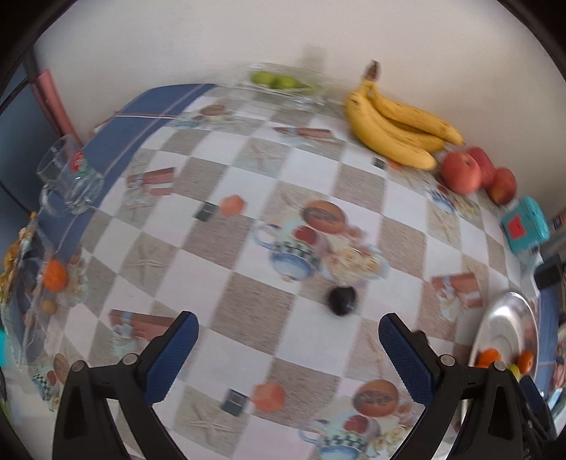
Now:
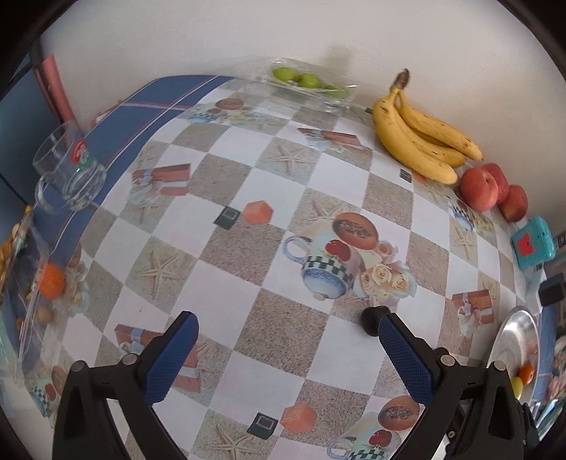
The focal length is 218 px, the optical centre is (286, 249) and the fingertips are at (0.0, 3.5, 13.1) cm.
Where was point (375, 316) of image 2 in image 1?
[342, 297]
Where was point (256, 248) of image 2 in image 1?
[230, 236]
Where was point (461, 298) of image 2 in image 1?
[441, 280]
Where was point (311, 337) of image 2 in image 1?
[279, 316]
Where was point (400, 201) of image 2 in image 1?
[372, 187]
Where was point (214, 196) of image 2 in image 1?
[194, 194]
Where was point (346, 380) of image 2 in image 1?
[315, 359]
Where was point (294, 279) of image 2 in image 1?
[263, 263]
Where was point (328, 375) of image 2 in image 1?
[296, 354]
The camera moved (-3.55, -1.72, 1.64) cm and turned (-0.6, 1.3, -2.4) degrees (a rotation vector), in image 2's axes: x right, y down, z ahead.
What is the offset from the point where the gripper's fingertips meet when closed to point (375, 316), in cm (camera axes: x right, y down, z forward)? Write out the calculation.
Match in image 1: (342, 297)
Lens distortion: too large to triangulate
Estimated depth ≈ 16.9 cm
Right of the camera ≈ 7.6 cm
Down from the camera ≈ 5.7 cm
Offset = (right, down, depth) − fingertips = (7.6, 5.7, 16.9) − (0.0, 3.5, 13.1) = (7.6, 2.2, 3.8) cm
Between the fingers? no
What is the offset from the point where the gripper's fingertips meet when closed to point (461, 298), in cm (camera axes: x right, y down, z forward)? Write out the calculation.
Match in image 1: (441, 280)
Lens distortion: too large to triangulate
Estimated depth ≈ 19.9 cm
Right of the camera ≈ 21.4 cm
Down from the camera ≈ 6.0 cm
Offset = (right, down, depth) − fingertips = (21.4, 6.0, 19.9) − (0.0, 3.5, 13.1) = (21.4, 2.5, 6.8) cm
Between the fingers? no
